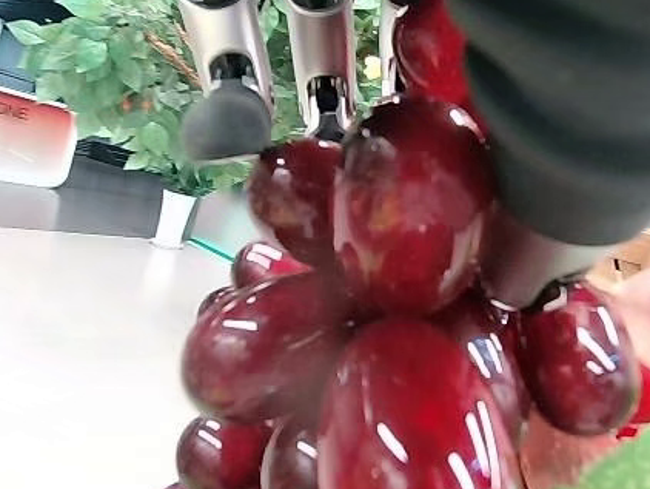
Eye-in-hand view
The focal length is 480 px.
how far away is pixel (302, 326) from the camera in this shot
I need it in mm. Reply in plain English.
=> Depth: 85 millimeters.
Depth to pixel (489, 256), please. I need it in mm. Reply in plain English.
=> Around 82 millimeters.
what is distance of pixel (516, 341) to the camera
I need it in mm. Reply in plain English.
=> Depth: 88 millimeters.
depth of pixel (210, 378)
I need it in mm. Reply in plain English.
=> 84 millimeters or so.
